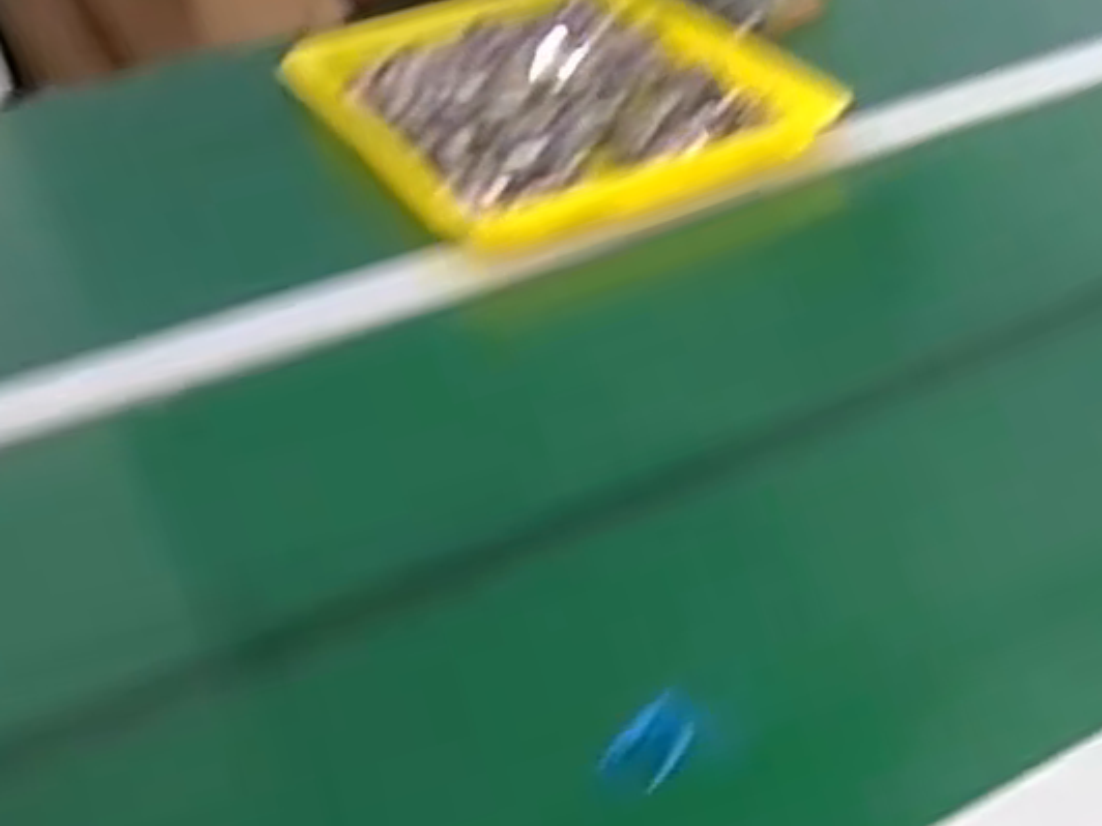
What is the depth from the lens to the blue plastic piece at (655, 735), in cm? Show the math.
Opposite edges: (607, 780), (688, 700)
Actual span across the line of sight ≈ 3.7 cm
Apparent span = √((688 - 607)² + (780 - 700)²) = 114 px
Focal length ≈ 1430 px
Distance = focal length · actual span / apparent span = 1430 · 3.7 / 114 = 46.4 cm
